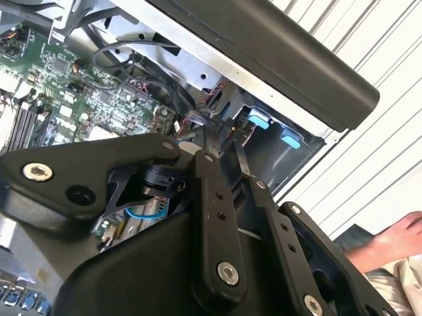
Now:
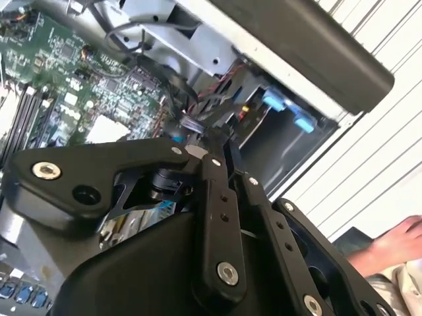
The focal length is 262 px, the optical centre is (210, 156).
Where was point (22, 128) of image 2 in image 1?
[20, 141]
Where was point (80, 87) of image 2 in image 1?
[74, 99]
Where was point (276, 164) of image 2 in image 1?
[268, 175]
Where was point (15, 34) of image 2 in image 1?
[7, 51]
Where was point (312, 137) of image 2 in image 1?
[300, 151]
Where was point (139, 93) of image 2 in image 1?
[132, 104]
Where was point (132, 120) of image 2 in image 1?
[127, 130]
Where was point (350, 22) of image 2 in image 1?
[342, 26]
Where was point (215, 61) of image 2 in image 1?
[203, 76]
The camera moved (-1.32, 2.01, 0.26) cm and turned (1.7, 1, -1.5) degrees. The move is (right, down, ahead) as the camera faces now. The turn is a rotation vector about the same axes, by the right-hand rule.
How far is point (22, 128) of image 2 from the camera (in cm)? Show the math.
In image 1: (20, 141)
Lens distortion: small
Corrected for the turn = (20, 141) rotated by (-1.7, -1, 1.5) degrees = (14, 144)
Shift in y = 144 - 128 = 16 px
Pixels from centre = 144 - 156 = -12 px
Depth = (focal length * move down - pixels from centre * move ahead) / shift = (262 * 2.01 - (-12) * 0.26) / 16 = (526.62 - (-3.12)) / 16 = 529.74 / 16 = 33.1 cm
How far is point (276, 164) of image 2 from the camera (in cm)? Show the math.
In image 1: (268, 175)
Lens distortion: small
Corrected for the turn = (268, 175) rotated by (-1.7, -1, 1.5) degrees = (263, 184)
Shift in y = 184 - 164 = 20 px
Pixels from centre = 184 - 156 = 28 px
Depth = (focal length * move down - pixels from centre * move ahead) / shift = (262 * 2.01 - 28 * 0.26) / 20 = (526.62 - 7.28) / 20 = 519.34 / 20 = 26.0 cm
